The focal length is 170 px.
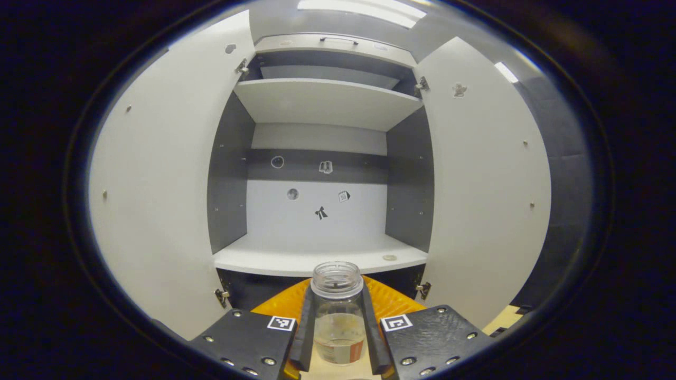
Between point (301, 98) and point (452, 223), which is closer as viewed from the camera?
point (452, 223)

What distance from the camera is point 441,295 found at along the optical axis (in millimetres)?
245

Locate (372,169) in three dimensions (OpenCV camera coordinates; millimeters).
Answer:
(126, -95, 604)

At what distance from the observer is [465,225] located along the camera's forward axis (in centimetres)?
23.7

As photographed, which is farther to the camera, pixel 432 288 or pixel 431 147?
pixel 431 147

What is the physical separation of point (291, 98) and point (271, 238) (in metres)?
0.495

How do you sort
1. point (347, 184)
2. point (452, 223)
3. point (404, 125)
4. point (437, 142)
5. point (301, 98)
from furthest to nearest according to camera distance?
1. point (347, 184)
2. point (404, 125)
3. point (301, 98)
4. point (437, 142)
5. point (452, 223)

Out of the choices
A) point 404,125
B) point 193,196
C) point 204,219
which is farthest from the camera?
point 404,125

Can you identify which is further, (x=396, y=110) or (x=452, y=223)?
(x=396, y=110)

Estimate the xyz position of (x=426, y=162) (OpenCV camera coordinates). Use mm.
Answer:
(225, -84, 378)

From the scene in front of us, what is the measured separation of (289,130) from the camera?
552mm

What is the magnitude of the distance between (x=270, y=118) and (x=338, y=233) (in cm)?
51.8

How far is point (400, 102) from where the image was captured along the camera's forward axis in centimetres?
38.1

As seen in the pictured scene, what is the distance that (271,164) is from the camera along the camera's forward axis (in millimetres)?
538

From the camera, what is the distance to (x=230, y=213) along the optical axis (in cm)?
38.6

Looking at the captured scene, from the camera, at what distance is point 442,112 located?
285 millimetres

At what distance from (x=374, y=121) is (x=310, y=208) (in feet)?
1.331

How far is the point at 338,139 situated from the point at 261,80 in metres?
0.361

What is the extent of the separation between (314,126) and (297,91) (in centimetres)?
22.3

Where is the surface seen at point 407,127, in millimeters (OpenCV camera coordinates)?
(218, -230, 462)

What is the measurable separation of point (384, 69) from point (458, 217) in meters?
0.520

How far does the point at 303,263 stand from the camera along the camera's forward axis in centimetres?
31.8

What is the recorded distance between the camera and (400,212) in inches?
20.08
